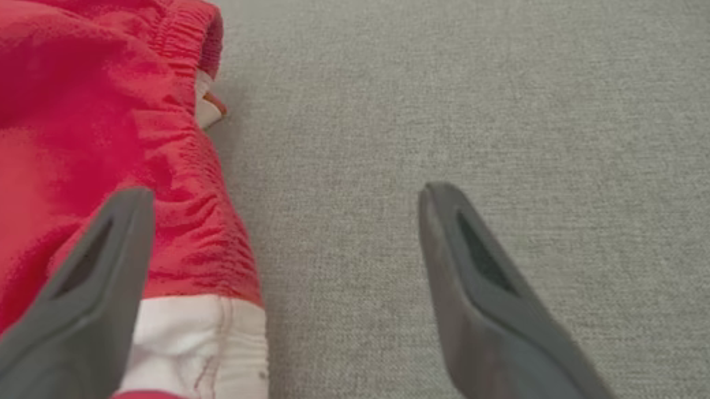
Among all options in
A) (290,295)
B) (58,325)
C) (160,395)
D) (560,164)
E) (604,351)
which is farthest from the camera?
(560,164)

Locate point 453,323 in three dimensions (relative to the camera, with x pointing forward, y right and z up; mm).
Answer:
(90, 13, -16)

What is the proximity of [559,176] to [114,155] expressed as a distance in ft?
0.46

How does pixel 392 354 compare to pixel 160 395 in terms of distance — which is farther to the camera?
pixel 392 354

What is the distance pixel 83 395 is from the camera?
0.265 feet

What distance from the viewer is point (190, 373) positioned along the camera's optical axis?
0.14m

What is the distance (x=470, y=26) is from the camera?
0.32 metres

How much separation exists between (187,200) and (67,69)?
6.3cm

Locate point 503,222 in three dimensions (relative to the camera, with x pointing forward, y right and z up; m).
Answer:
(0.211, 0.046, -0.007)

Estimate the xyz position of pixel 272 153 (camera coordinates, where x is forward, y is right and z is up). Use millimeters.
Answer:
(255, -32, 18)

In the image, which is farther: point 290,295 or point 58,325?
point 290,295

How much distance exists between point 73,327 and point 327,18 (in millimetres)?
295

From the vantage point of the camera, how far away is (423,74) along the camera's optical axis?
0.942ft

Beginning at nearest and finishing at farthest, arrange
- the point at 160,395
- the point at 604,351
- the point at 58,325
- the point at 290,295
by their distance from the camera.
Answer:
1. the point at 58,325
2. the point at 160,395
3. the point at 604,351
4. the point at 290,295

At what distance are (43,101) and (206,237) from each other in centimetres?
7.9

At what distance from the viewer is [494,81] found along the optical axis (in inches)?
10.78

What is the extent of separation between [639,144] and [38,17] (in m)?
0.19

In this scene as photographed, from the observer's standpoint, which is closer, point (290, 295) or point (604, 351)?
point (604, 351)

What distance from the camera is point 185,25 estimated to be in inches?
9.25

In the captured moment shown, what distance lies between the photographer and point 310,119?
0.27m

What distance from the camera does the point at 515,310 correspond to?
0.276ft

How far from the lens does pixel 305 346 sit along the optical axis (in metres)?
0.19
